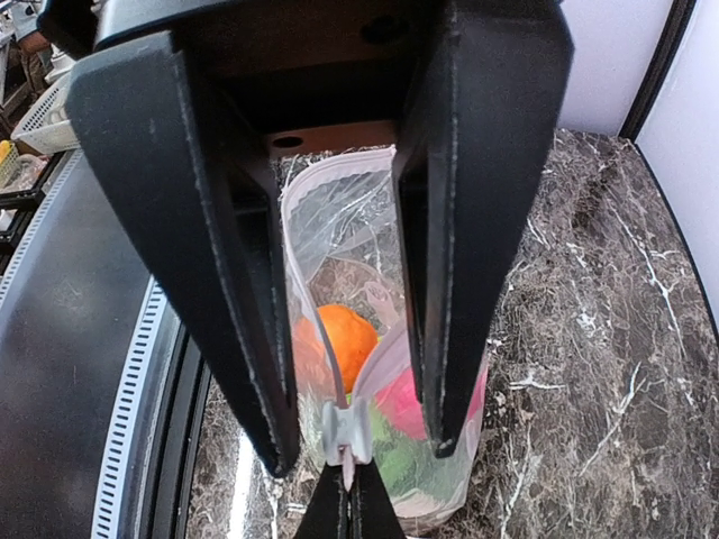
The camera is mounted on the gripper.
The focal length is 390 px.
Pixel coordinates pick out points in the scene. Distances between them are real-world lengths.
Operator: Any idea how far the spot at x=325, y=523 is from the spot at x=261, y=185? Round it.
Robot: 7 centimeters
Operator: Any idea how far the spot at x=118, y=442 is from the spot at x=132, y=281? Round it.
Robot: 23 centimeters
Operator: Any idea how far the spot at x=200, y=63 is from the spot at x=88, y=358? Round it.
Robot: 53 centimeters
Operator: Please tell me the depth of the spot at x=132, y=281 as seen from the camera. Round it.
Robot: 50 centimeters
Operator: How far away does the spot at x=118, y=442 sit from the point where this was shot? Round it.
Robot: 37 centimeters
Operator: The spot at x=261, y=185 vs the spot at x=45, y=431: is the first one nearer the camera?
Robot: yes
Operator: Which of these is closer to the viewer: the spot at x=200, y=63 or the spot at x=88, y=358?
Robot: the spot at x=200, y=63
